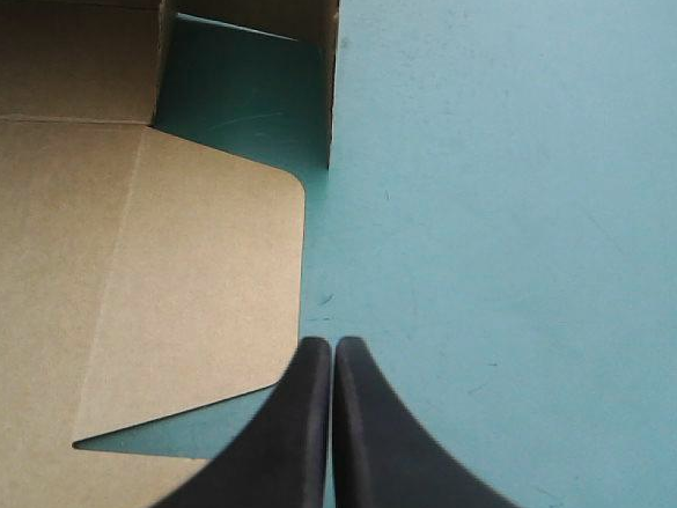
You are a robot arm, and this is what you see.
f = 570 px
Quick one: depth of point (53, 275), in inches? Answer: 11.6 in
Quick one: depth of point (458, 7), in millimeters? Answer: 407 mm
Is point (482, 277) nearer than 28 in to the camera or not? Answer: Yes
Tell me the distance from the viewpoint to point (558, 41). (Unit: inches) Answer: 15.7 in
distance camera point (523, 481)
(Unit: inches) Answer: 10.5 in
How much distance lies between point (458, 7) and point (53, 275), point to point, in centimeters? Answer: 32.0 cm
